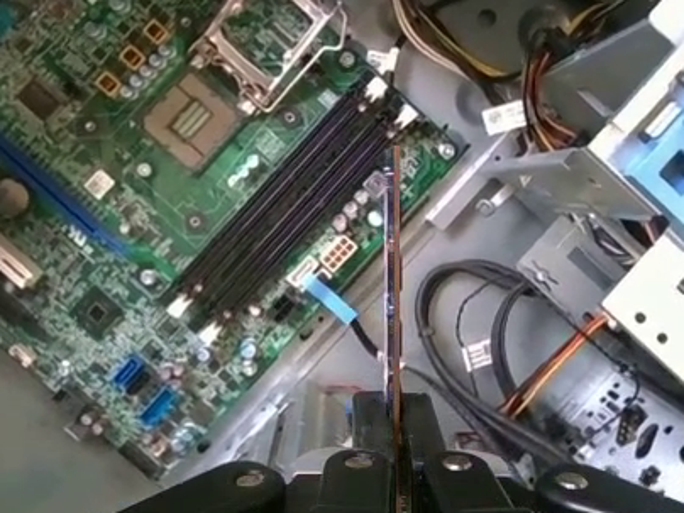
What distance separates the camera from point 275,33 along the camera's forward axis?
0.347 meters

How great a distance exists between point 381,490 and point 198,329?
9.75 inches

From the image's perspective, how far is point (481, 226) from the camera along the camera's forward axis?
373mm

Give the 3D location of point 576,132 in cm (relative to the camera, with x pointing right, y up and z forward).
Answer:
(12.0, 6.3, 33.7)

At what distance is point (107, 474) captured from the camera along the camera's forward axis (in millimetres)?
346

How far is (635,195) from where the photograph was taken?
0.216 m

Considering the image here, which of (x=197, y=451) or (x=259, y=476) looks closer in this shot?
(x=259, y=476)

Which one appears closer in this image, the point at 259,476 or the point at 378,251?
the point at 259,476

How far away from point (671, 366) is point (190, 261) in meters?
0.236

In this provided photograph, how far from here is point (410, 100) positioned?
361 mm

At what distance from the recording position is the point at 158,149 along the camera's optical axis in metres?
0.352

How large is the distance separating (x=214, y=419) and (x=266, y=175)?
134mm

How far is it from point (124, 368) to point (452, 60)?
0.781 feet

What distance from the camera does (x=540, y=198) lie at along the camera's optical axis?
0.322 meters

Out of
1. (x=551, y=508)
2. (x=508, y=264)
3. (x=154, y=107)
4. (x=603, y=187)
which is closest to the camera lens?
(x=551, y=508)

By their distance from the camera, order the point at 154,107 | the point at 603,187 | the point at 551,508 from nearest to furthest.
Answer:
1. the point at 551,508
2. the point at 603,187
3. the point at 154,107

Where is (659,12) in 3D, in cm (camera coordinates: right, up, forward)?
(10.3, 7.9, 20.9)

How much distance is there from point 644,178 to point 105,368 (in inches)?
11.17

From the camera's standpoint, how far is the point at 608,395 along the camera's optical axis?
374mm

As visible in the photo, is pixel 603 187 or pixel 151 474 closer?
pixel 603 187

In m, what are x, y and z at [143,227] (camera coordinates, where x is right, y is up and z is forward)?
(-0.106, 0.016, 0.356)

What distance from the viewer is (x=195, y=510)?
10.3cm

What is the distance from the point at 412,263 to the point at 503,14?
0.480 feet
